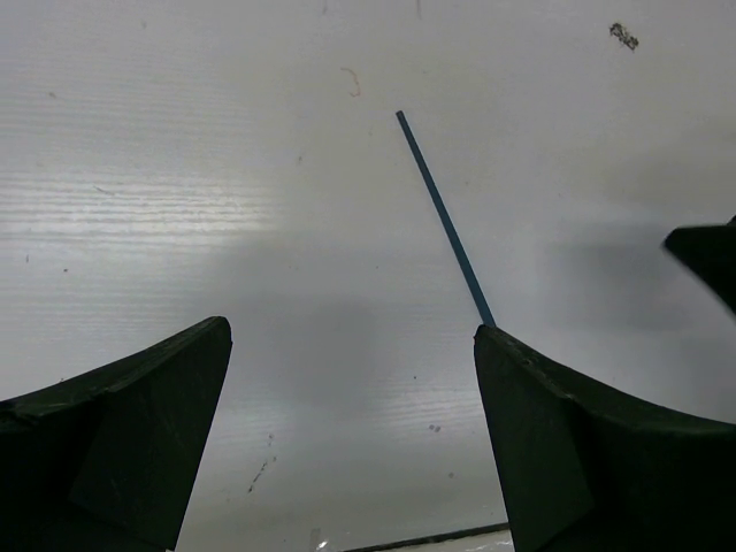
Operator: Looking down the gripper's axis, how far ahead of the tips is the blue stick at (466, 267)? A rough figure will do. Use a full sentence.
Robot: The remaining forward travel before the fingers are even with the blue stick at (466, 267) is 13 cm.
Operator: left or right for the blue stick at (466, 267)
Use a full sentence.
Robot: Measured against the claw, the blue stick at (466, 267) lies right.
